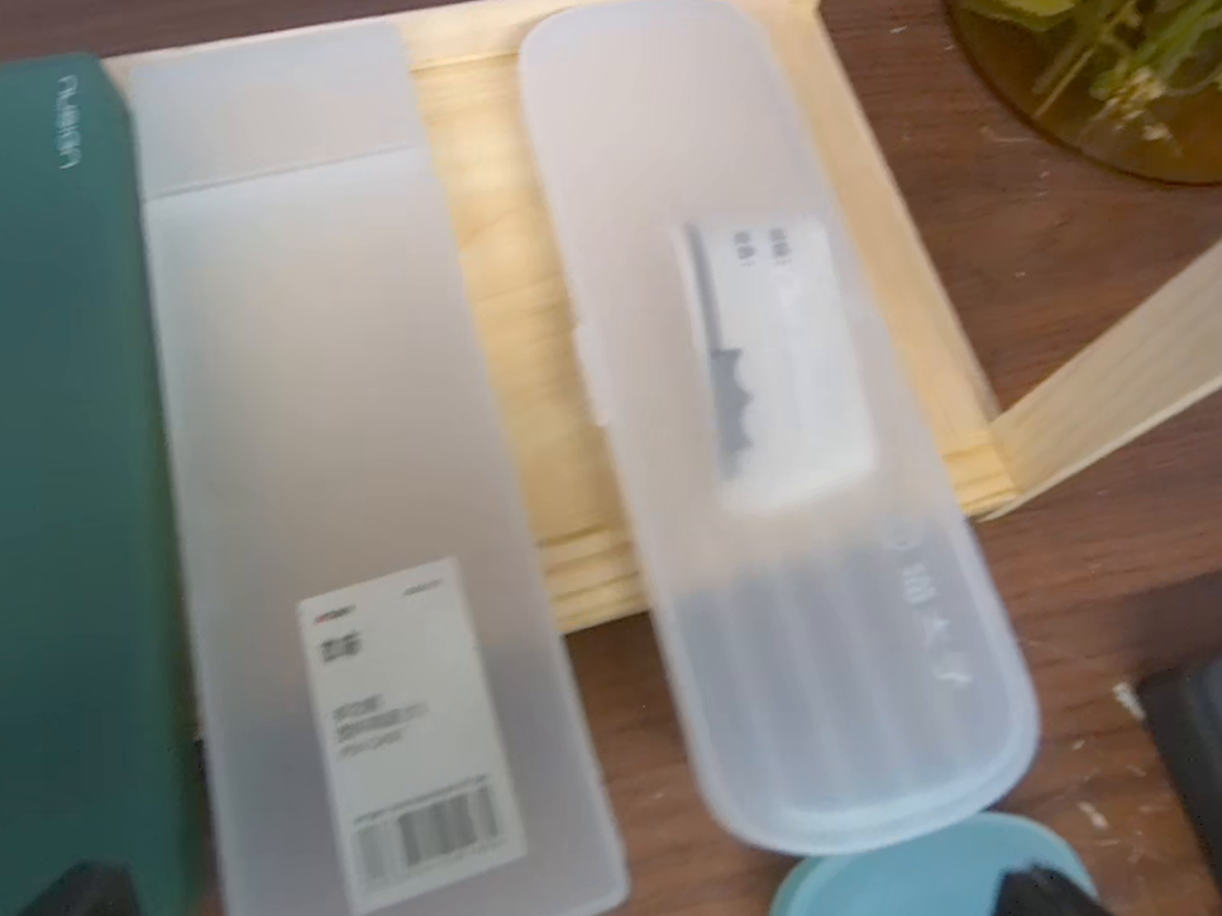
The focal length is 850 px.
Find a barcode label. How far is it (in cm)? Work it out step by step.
Position in the image: (429, 825)
Edges: (324, 756), (494, 715)
Size in the image = √((494 - 324)² + (756 - 715)²) = 175 px
Physical size ≈ 3.3 cm
Distance = focal length × physical size / size in the image = 850 × 3.3 / 175 = 16.0 cm
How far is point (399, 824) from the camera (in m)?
0.159
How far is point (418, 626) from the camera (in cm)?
17.4
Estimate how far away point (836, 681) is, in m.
0.186
